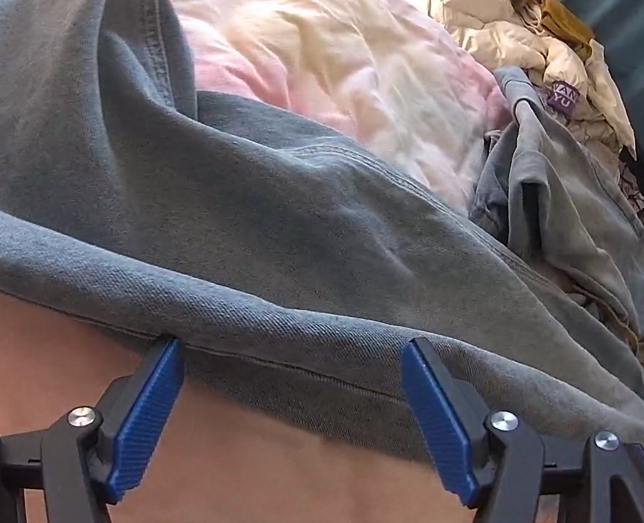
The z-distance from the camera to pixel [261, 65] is 0.247 m.
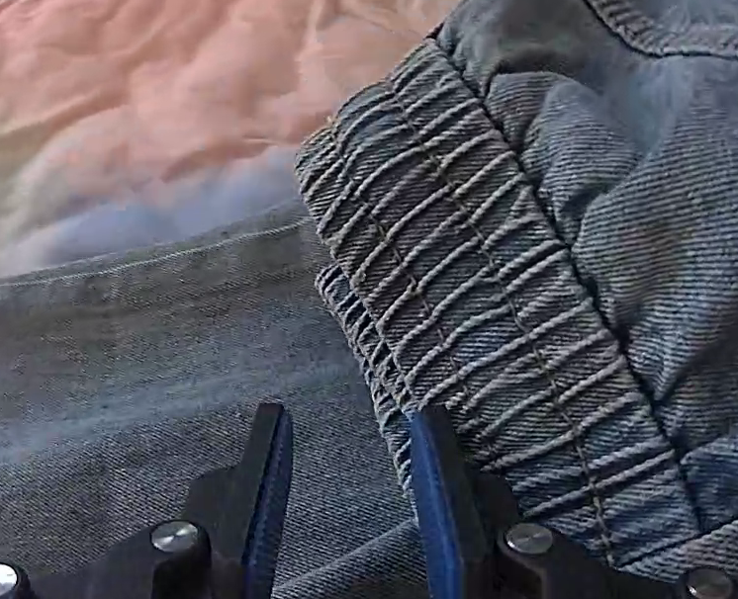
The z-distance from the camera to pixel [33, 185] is 0.262 m.
